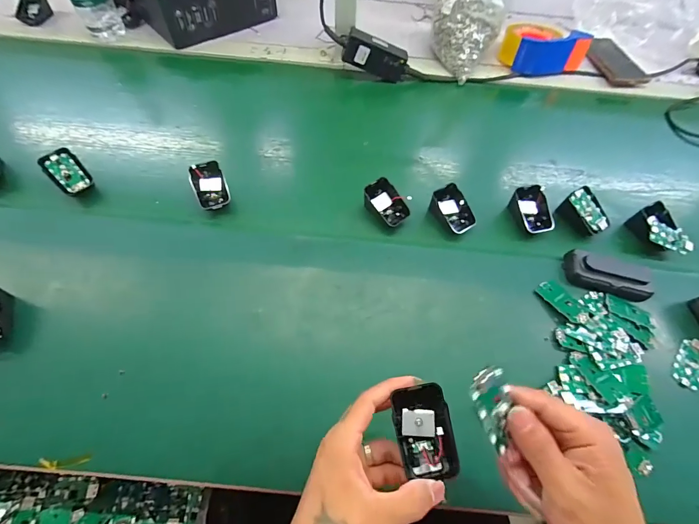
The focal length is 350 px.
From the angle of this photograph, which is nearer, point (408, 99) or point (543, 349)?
point (543, 349)

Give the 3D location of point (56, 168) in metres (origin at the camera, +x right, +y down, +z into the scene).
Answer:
(-0.409, -0.130, 0.483)

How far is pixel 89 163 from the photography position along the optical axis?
506mm

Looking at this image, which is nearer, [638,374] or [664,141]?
[638,374]

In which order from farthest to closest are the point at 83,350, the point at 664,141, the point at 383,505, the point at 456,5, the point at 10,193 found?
the point at 664,141 > the point at 456,5 > the point at 10,193 > the point at 83,350 > the point at 383,505

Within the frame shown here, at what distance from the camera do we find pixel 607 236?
52.7 cm

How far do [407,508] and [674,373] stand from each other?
1.310 ft

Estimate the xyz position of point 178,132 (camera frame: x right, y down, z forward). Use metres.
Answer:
(-0.285, -0.216, 0.577)

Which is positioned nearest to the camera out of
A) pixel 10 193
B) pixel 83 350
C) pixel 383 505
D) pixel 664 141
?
pixel 383 505

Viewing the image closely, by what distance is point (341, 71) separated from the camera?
69.3cm

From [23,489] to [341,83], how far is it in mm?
784

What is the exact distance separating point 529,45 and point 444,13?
0.605 feet

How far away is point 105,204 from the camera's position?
503mm

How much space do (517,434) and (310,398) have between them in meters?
0.233

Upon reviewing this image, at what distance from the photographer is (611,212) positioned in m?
0.557

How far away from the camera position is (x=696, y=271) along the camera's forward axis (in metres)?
0.491

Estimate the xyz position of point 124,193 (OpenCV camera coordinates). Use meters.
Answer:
(-0.332, -0.101, 0.511)

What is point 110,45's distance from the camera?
695mm

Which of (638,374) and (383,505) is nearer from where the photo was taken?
(383,505)

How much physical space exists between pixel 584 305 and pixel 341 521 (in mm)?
395

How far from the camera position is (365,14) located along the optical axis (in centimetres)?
79.6

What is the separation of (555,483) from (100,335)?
460mm

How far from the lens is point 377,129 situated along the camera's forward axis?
726 millimetres
